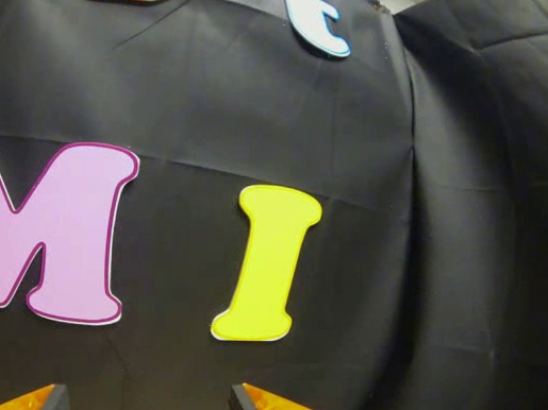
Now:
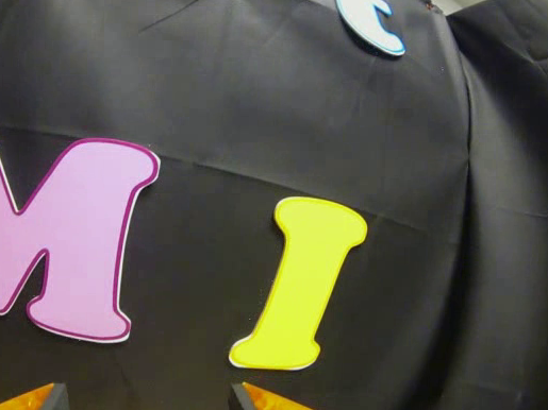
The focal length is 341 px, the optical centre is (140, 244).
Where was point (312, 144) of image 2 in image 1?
[268, 140]
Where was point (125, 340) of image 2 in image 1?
[117, 321]
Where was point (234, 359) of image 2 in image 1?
[216, 332]
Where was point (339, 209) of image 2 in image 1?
[296, 194]
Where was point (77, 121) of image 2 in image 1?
[64, 128]
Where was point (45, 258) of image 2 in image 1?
[42, 251]
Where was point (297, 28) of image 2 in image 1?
[252, 37]
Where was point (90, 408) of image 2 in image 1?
[90, 392]
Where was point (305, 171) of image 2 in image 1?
[265, 162]
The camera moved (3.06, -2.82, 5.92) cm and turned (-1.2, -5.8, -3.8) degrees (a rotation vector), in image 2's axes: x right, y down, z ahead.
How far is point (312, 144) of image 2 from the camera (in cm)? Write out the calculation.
Same point in image 1: (268, 140)
Lens distortion: too large to triangulate
Depth by eye: about 40.6 cm
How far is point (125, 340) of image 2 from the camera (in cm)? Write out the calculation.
Same point in image 1: (117, 321)
Lens distortion: too large to triangulate
Depth by eye: about 45.5 cm
